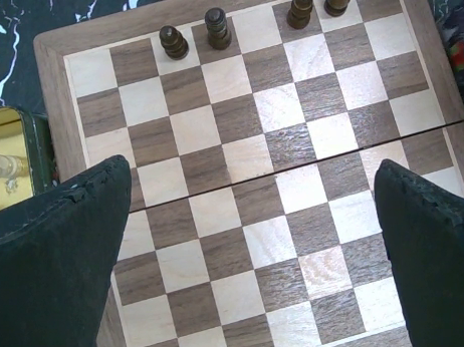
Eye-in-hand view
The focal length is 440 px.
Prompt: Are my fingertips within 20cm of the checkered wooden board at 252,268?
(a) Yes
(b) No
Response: a

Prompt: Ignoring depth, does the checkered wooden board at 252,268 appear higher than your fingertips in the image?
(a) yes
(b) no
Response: b

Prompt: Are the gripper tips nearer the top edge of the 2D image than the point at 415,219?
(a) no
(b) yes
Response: b

